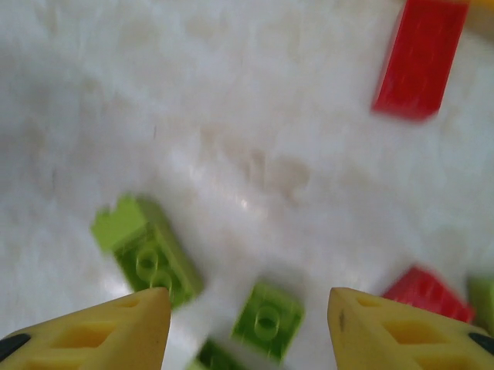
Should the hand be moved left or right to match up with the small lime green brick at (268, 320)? right
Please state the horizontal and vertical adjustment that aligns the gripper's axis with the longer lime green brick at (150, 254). left by 56 mm; down by 39 mm
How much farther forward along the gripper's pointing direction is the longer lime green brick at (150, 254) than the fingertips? 73 mm
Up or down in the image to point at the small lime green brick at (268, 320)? down
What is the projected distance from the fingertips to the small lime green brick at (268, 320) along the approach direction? 48 mm
